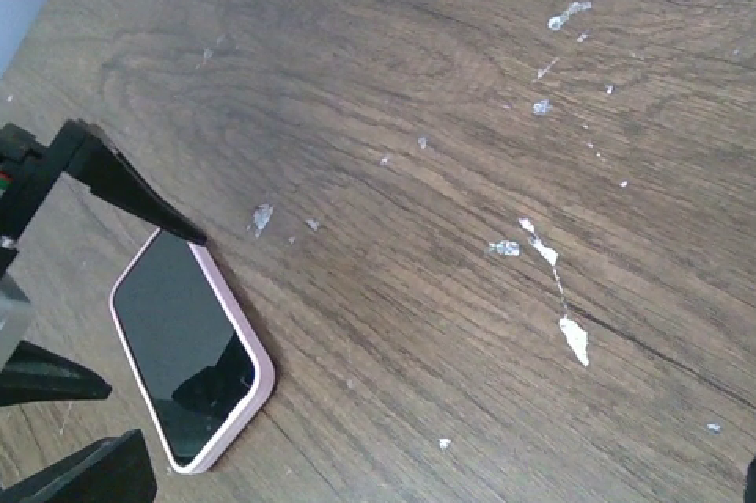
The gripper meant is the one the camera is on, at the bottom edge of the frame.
remaining TCP advance to the pink phone case seen at x=261, y=389	0.18 meters.
L/R offset from the fingertips to the pink phone case seen at x=261, y=389	Left by 0.10 meters.
